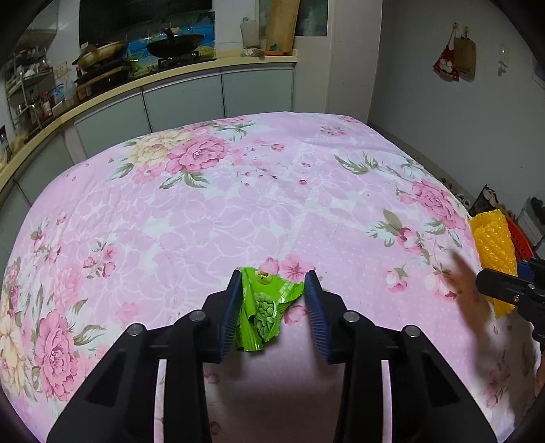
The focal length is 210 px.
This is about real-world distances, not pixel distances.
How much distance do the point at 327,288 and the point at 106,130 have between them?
1.035m

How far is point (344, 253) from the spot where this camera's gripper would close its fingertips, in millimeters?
59

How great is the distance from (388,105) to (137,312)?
8.064 feet

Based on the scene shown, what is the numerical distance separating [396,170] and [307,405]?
0.260m

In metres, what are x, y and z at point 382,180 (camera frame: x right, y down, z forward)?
(0.125, -0.052, 0.210)

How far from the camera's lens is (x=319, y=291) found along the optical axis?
0.098m

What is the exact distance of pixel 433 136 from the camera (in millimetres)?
1391

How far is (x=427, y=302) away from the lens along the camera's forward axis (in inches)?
4.60

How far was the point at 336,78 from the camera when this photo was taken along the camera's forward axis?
70.7 centimetres

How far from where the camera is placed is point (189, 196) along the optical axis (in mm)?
187

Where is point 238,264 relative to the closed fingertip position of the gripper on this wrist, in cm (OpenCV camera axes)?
(-2.3, -0.9, 1.2)

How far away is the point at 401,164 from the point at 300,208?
0.176m

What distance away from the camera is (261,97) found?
0.907 meters

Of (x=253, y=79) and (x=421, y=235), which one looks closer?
(x=421, y=235)

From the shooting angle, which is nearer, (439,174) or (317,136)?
(317,136)

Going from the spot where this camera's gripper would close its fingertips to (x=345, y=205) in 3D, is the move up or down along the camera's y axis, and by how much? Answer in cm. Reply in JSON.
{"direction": "up", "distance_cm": 5.3}

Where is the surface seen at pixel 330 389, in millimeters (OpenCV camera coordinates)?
(33, 90, 88)

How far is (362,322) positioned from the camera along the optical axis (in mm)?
72

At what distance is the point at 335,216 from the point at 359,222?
0.072ft

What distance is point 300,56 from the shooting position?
0.766m

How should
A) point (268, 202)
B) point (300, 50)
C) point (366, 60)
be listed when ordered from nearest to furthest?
point (268, 202) < point (366, 60) < point (300, 50)

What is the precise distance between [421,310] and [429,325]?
14 mm

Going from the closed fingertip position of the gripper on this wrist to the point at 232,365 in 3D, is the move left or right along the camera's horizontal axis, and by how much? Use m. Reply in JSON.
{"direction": "left", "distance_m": 0.022}

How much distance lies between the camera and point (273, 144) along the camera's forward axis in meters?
0.249

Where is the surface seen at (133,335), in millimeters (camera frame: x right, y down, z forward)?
(-53, 42, 60)

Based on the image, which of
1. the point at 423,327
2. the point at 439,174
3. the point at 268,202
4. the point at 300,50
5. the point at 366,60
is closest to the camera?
the point at 423,327

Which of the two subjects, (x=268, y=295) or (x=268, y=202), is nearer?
(x=268, y=295)
